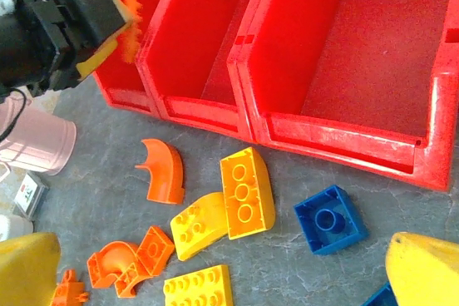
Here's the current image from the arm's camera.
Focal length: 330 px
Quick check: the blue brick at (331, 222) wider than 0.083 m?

No.

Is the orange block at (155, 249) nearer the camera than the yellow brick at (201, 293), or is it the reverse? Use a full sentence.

Out of the orange block at (155, 249) and the yellow brick at (201, 293), closest to the camera is the yellow brick.

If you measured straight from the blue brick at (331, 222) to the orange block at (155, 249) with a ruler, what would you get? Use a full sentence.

Going straight from the blue brick at (331, 222) to the orange block at (155, 249) covers 0.173 m.

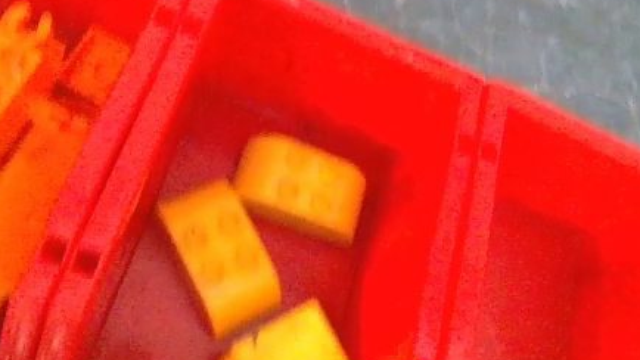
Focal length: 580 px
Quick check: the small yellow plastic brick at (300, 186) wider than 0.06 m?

No.

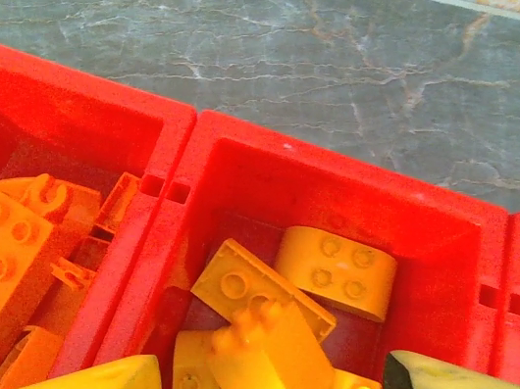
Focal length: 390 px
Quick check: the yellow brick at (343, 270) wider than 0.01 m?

Yes.

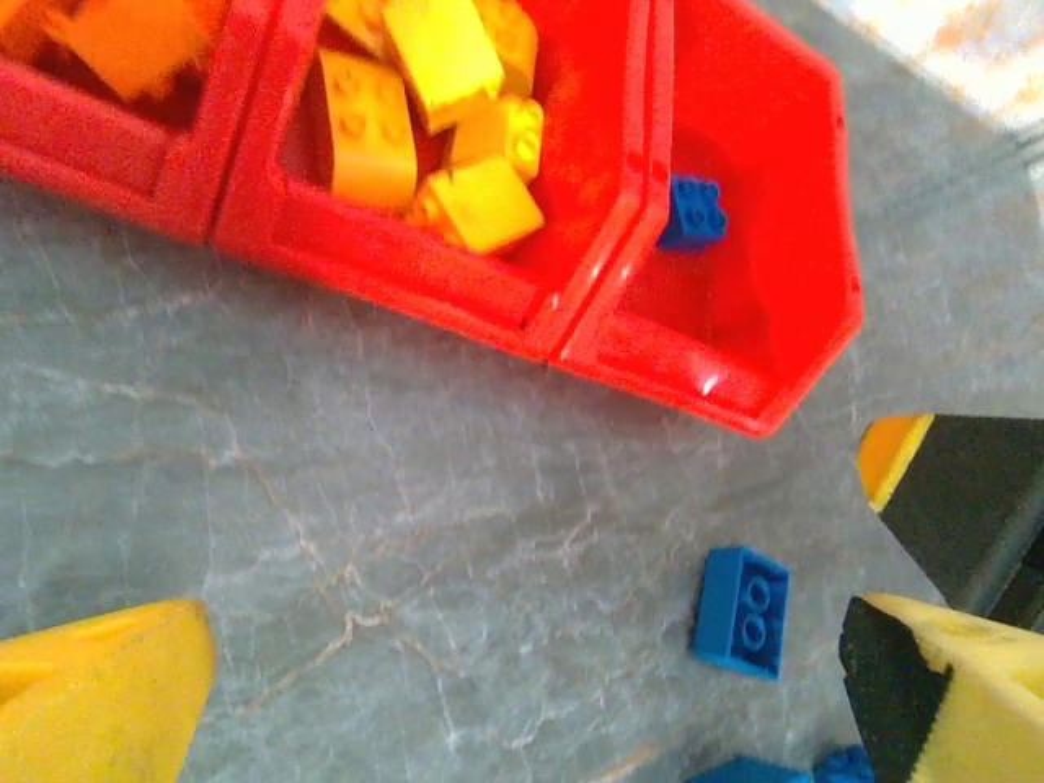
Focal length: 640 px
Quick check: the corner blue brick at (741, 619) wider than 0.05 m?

No.

